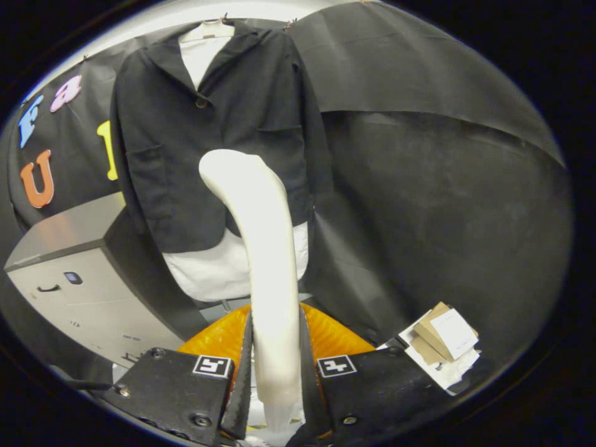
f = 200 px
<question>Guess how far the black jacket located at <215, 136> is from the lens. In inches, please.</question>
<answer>approximately 12 in</answer>
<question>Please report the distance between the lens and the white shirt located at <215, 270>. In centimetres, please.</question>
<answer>approximately 41 cm</answer>
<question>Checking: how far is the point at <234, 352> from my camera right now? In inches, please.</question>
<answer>approximately 3 in</answer>
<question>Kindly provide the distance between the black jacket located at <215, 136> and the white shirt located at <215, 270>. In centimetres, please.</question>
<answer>approximately 32 cm</answer>
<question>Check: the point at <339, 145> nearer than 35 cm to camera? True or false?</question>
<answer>false</answer>
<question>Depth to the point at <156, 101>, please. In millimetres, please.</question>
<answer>approximately 220 mm</answer>
